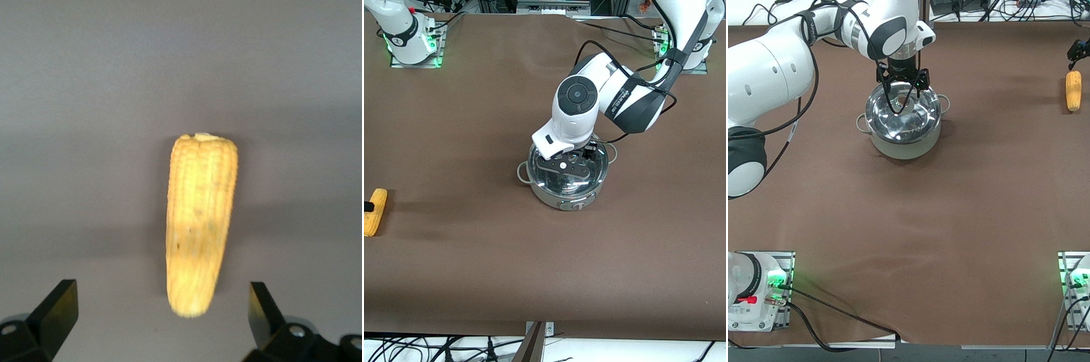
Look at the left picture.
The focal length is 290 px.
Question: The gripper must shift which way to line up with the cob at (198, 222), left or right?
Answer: right

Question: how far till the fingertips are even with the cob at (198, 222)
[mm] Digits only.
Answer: 54

